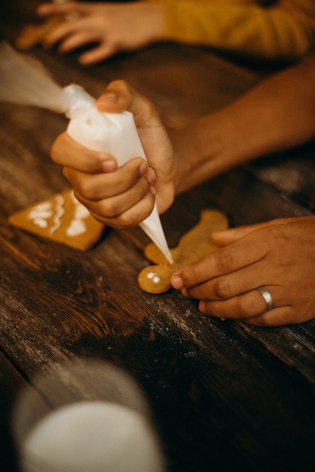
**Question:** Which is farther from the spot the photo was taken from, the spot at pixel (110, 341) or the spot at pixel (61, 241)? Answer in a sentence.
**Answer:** That would be the spot at pixel (61, 241).

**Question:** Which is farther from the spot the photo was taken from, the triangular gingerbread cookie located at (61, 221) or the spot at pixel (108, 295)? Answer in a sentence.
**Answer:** That would be the triangular gingerbread cookie located at (61, 221).

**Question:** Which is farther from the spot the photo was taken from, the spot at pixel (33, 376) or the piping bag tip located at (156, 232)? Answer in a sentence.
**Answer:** That would be the piping bag tip located at (156, 232).

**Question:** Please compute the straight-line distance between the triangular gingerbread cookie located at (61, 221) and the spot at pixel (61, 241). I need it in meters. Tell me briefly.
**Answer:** Looks like 0.021 m.

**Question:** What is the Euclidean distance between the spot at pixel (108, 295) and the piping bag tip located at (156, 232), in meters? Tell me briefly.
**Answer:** Somewhere around 0.058 m.

